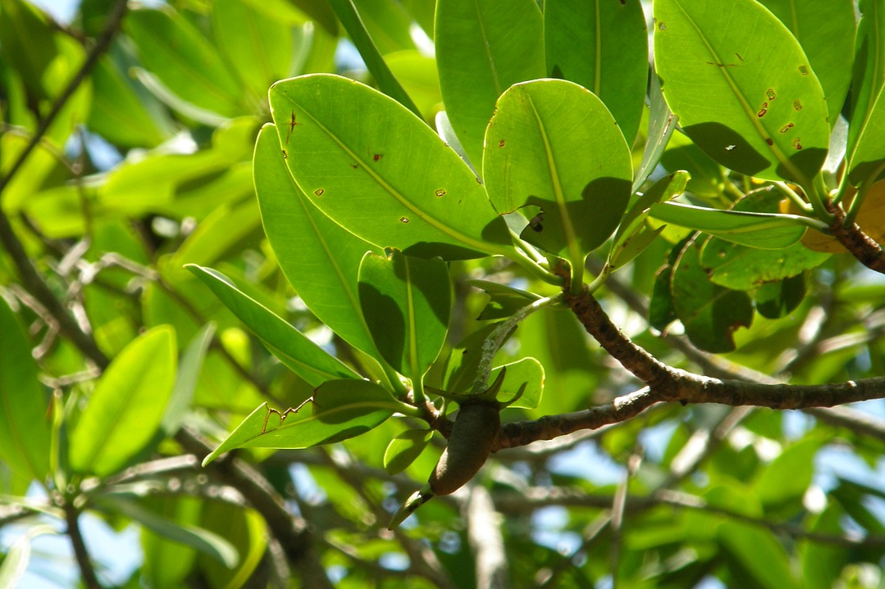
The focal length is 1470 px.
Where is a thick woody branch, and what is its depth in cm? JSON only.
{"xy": [577, 420], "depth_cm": 50.0}
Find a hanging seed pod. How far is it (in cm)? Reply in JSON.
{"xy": [466, 446], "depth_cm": 48.1}
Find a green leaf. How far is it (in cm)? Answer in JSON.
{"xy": [595, 12], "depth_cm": 51.1}
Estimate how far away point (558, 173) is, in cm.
48.0
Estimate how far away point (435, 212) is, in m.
0.50
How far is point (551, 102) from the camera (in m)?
0.46
